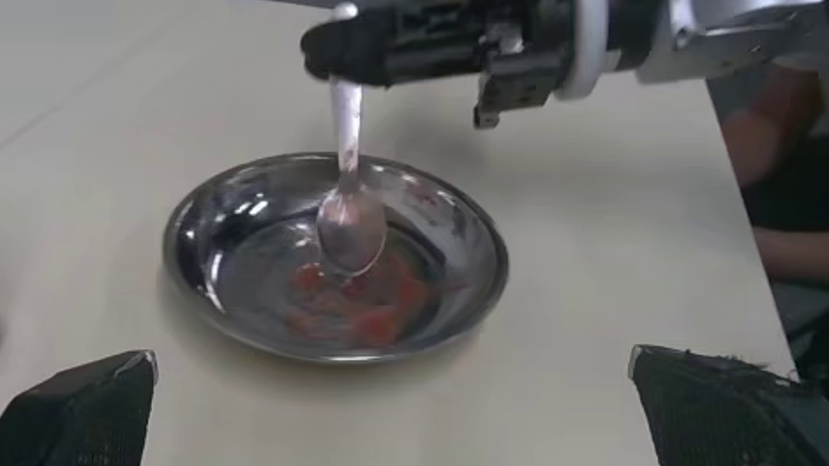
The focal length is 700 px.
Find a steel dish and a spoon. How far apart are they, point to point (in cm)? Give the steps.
Steel dish: at (461, 279), depth ≈ 28.6 cm
Spoon: at (350, 182), depth ≈ 30.5 cm
Gap in the image plane ≈ 6.3 cm
Depth gap = 30.5 - 28.6 = 1.9 cm
Distance = sqrt(gap in the image plane^2 + depth gap^2) = sqrt(6.3^2 + 1.9^2) = 6.6 cm
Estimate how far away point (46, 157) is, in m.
0.36
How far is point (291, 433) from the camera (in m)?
0.24
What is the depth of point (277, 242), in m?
0.31
